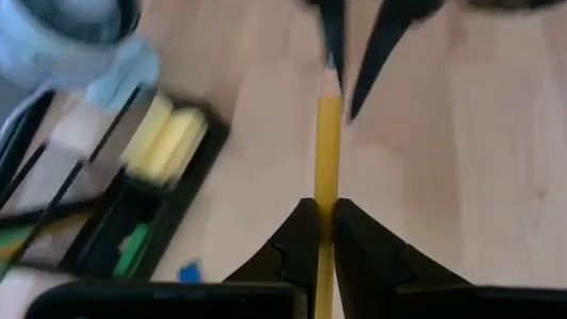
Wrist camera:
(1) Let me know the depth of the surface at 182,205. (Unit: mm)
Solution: About 352 mm from the camera.
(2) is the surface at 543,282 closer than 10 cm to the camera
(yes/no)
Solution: No.
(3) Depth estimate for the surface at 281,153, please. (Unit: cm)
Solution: The surface at 281,153 sits about 36.1 cm away.
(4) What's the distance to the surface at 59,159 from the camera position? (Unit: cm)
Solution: Roughly 31.2 cm from the viewpoint.
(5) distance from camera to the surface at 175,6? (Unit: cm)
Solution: It's roughly 51.3 cm from the lens.
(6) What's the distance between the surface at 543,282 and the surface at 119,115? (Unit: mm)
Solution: ~415 mm
